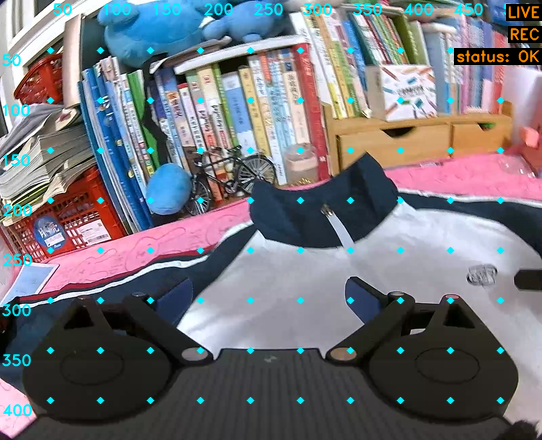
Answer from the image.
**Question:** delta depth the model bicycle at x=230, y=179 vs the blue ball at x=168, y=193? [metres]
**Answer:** roughly 0.068 meters

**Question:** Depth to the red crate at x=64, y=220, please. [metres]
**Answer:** roughly 0.344 meters

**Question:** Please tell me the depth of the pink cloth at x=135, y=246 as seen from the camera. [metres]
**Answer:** roughly 0.339 meters

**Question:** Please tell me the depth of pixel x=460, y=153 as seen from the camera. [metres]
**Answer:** roughly 0.378 meters

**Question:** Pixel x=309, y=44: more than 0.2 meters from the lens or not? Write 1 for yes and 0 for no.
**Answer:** 1

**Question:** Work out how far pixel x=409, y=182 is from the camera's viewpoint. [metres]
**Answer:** roughly 0.346 meters

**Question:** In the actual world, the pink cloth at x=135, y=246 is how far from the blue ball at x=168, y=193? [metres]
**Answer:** roughly 0.097 meters

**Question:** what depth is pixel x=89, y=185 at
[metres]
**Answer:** roughly 0.318 meters

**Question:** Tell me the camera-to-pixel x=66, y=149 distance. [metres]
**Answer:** roughly 0.283 meters

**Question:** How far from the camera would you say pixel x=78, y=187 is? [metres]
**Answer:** roughly 0.315 meters

